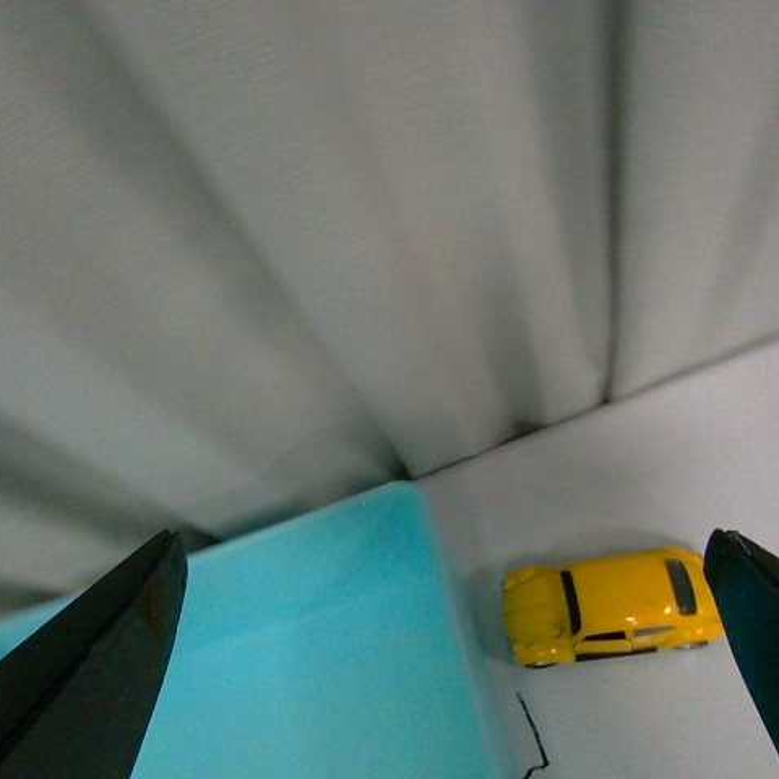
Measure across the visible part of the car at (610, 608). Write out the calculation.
Physical size ≈ 4.5 cm
Endpoints: (604, 557), (617, 655)
Size in pixels = √((617 − 604)² + (655 − 557)²) = 99 px
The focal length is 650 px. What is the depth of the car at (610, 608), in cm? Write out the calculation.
Distance from the camera = focal length × physical size ÷ size in pixels = 650 × 4.5 ÷ 99 = 29.5 cm
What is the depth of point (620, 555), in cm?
30.7
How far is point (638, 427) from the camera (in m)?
0.376
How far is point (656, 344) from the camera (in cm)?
33.6
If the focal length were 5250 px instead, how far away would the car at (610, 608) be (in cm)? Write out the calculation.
Distance from the camera = focal length × physical size ÷ size in pixels = 5250 × 4.5 ÷ 99 = 238.6 cm
